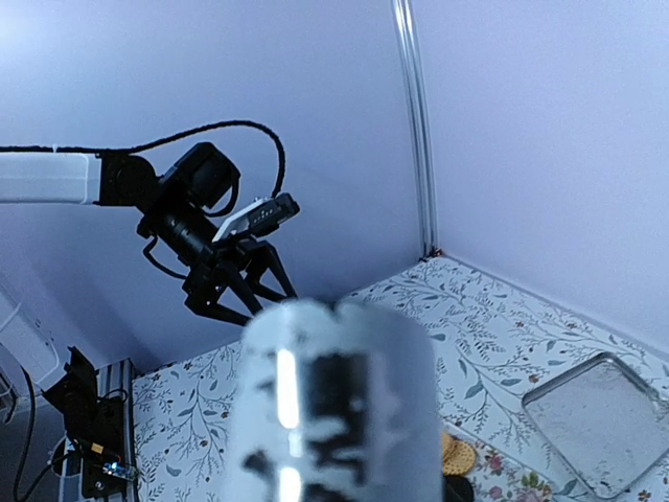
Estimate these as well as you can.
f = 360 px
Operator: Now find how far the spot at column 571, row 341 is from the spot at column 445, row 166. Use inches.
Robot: Close to 17.7 inches.
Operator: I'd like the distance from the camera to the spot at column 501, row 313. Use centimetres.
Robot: 56.7 centimetres from the camera.
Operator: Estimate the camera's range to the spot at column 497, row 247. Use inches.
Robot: The spot at column 497, row 247 sits about 26.7 inches away.
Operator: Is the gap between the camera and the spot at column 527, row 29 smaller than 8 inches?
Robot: nope
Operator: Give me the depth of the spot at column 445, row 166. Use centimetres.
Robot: 74.3 centimetres from the camera.
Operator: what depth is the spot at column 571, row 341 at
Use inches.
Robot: 18.2 inches, roughly.
